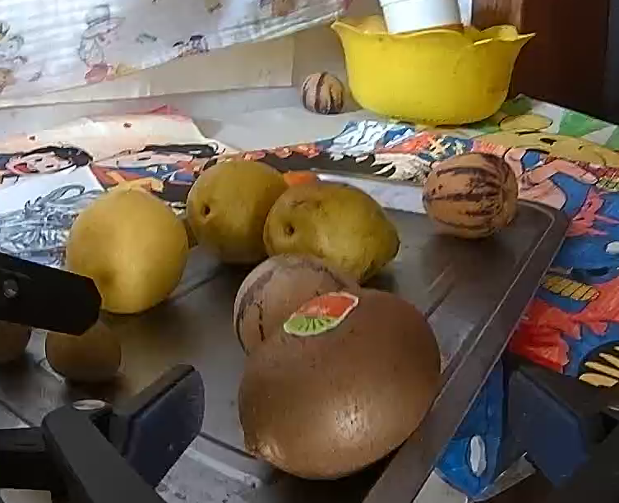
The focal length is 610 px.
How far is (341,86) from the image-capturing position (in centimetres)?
67.0

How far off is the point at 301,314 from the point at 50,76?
0.447 m

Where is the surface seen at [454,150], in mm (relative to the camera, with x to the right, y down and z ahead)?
(111, -78, 462)

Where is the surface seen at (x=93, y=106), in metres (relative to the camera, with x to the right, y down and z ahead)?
(-0.216, -0.141, 0.573)

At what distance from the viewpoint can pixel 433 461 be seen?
162 millimetres

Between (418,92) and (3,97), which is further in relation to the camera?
(418,92)

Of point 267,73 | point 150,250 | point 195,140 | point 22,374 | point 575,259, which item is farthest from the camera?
point 267,73

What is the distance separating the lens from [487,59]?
55.5 cm

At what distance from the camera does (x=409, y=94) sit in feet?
1.917

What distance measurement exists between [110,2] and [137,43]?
5.9cm

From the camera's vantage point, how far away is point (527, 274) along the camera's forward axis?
268 millimetres

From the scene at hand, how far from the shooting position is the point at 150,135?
0.563 m

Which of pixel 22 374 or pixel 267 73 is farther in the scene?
pixel 267 73

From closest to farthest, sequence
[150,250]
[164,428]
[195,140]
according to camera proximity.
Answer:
[164,428] < [150,250] < [195,140]

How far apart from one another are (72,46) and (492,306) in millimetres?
437

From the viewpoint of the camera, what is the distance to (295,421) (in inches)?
6.11

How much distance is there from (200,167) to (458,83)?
261 millimetres

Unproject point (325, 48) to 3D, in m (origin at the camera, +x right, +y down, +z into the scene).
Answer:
(0.016, -0.237, 0.695)

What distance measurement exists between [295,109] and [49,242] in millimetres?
404

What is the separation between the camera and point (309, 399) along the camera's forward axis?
155 mm

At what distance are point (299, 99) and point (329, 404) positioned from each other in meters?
0.592

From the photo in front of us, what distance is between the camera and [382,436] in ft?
0.514

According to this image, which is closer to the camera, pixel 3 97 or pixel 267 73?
pixel 3 97
